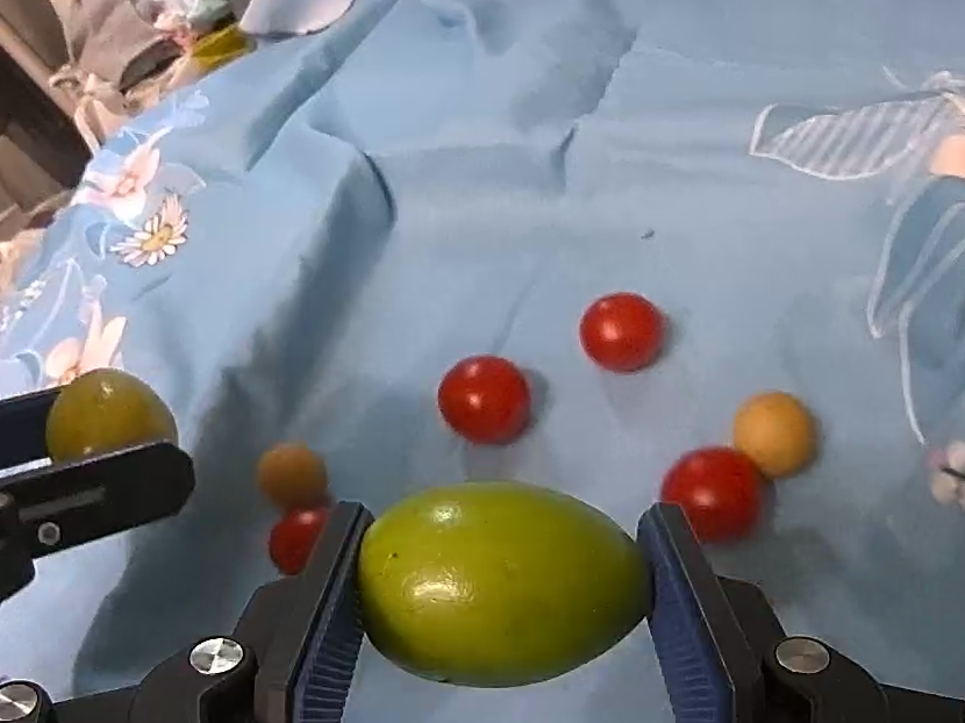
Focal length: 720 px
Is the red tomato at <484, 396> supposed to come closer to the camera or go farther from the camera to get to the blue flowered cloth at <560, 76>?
farther
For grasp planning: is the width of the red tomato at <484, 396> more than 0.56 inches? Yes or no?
yes
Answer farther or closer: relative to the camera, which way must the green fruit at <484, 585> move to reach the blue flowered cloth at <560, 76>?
farther
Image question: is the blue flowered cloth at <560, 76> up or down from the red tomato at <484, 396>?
up
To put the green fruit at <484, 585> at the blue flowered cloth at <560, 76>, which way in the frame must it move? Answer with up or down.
up
